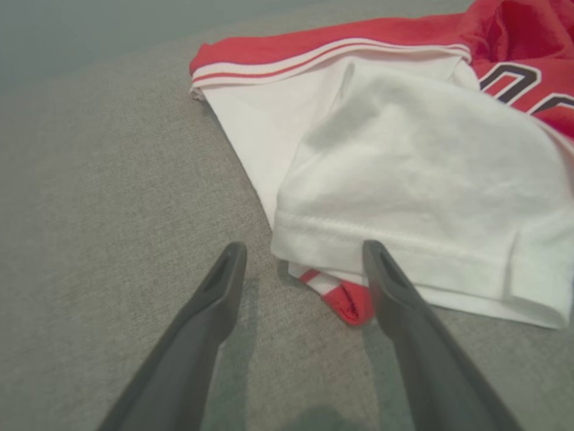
How far is point (426,32) from me, looking through this camera in mm?
169 mm.
how far apart point (523,304) and point (402,216)
Give it in mm.
56 mm.
Range to point (402,216) in mm?
109 mm.
Please compute the straight-line distance between point (159,293) and point (426,32). Give it in mm.
199 mm.
farther from camera: point (421,386) than point (159,293)? Answer yes or no.
No.
Give me the depth of point (545,210). Give it in mm.
109 mm.
How much distance separates the camera from point (523,304) in mm?
100 mm.
Estimate the true distance between point (545,210) and point (558,21). Give it in mm.
120 mm.
